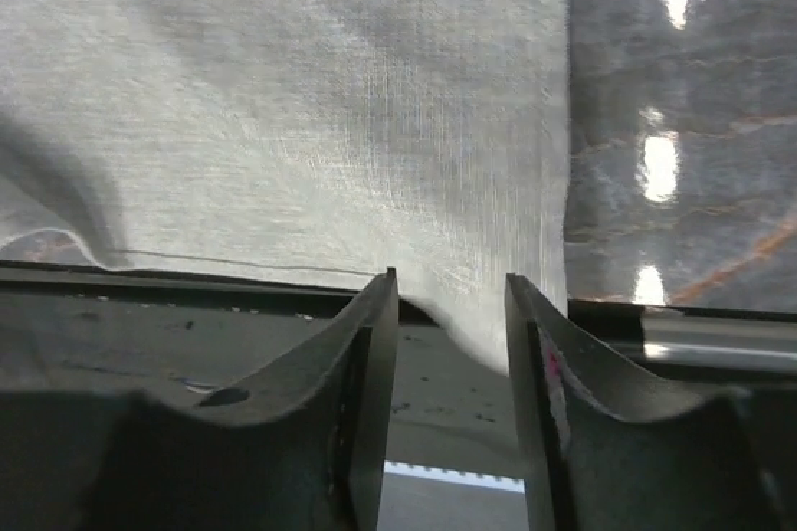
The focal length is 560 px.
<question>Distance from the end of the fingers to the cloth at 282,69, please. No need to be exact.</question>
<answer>About 5 inches straight-line.</answer>
